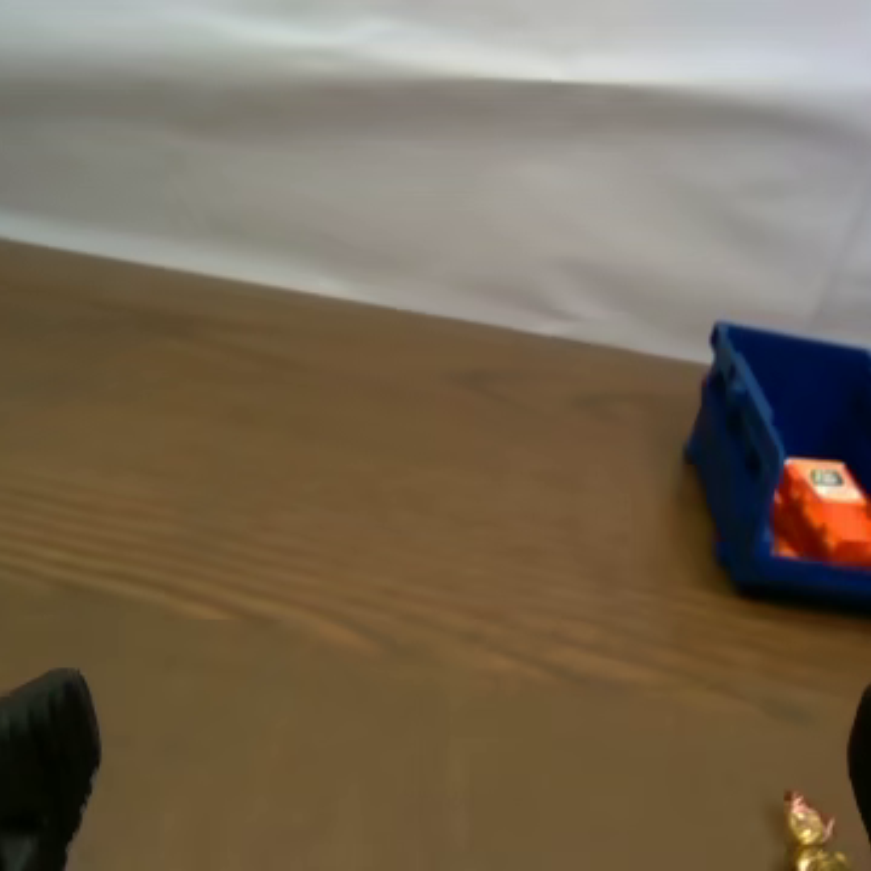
* **the orange box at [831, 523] along-axis offset from the gripper tips:** 25.4 centimeters.
* **gripper lateral delta to the orange box:** Right by 16.1 centimeters.
